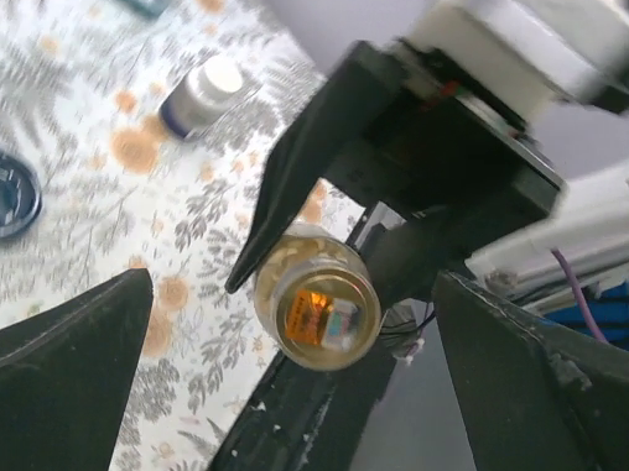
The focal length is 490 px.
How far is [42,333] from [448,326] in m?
0.102

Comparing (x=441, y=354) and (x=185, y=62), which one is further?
(x=441, y=354)

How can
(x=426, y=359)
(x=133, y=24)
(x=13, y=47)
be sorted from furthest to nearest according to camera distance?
(x=426, y=359), (x=133, y=24), (x=13, y=47)

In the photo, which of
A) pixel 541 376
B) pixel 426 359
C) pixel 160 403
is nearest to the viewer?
pixel 541 376

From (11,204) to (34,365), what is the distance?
0.321 m

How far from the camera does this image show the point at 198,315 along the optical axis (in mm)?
432

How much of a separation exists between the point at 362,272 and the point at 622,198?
35.0 centimetres

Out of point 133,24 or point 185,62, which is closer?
point 133,24

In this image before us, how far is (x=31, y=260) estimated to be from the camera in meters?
0.352

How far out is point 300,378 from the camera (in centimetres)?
48.5

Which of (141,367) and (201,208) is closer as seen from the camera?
(141,367)

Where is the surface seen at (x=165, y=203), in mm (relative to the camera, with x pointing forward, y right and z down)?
(452, -141, -30)

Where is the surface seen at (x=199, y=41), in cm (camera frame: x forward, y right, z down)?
(57.3, -13.8, -23.4)

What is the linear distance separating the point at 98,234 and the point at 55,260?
0.139ft

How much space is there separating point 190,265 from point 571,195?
0.362 meters

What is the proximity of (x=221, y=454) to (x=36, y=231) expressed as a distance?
0.760 feet

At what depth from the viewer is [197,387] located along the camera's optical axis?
40.5 cm

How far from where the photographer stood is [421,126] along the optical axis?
0.191 metres

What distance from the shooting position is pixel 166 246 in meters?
0.436

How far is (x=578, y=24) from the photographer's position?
12.4cm

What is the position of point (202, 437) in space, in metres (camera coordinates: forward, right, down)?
(0.392, -0.091, 0.163)

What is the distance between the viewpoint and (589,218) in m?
0.452

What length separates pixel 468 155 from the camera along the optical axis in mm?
191
